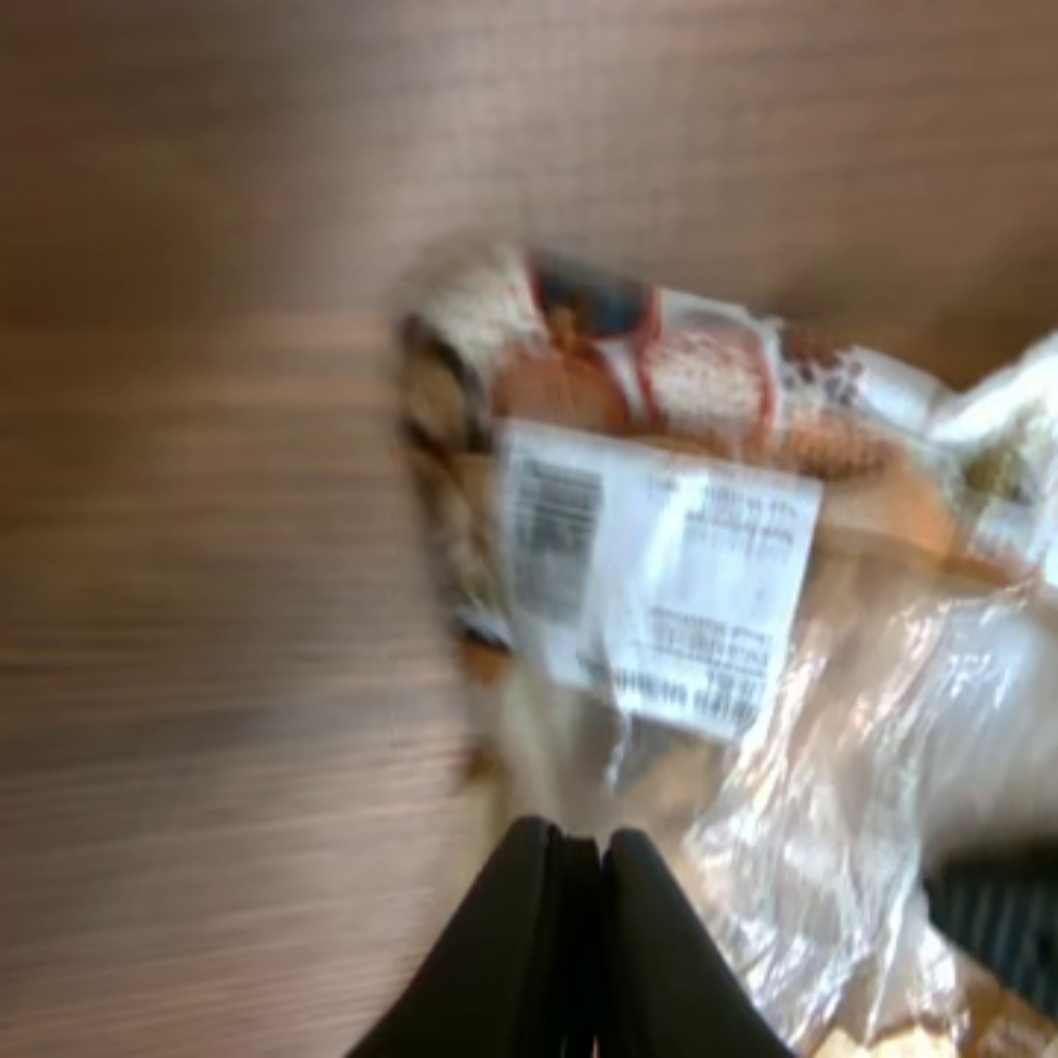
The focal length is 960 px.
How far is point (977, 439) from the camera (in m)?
0.200
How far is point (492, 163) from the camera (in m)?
0.162
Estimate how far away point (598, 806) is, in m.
0.195
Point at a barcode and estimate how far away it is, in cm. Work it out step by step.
Pixel: (559, 489)
Edges: (543, 615), (561, 469)
Span in pixels = √((561 - 543)² + (615 - 469)²) = 147 px
Physical span ≈ 2.8 cm
Distance from the camera = focal length · physical span / span in pixels = 960 · 2.8 / 147 = 18.3 cm
